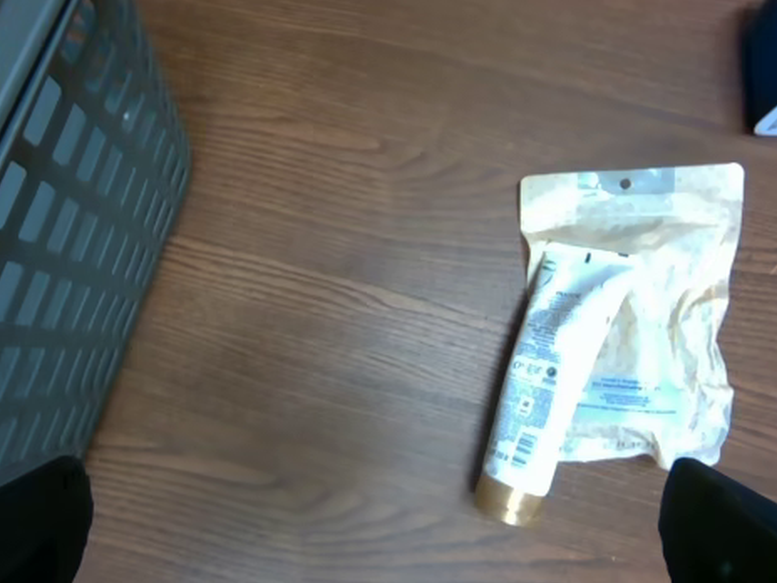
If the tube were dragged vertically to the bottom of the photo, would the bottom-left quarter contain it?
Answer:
no
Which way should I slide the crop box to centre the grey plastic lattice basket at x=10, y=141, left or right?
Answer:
left
